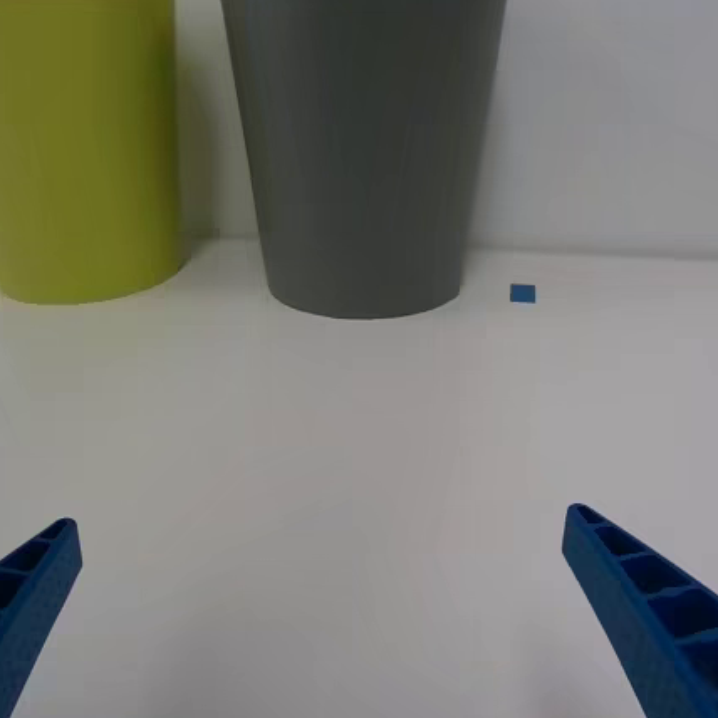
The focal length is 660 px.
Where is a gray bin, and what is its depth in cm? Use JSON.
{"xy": [363, 131], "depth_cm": 40.3}
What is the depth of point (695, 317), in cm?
45.0
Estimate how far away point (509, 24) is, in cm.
51.7
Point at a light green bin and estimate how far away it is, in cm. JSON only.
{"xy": [64, 138], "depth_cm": 45.3}
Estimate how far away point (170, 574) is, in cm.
25.5
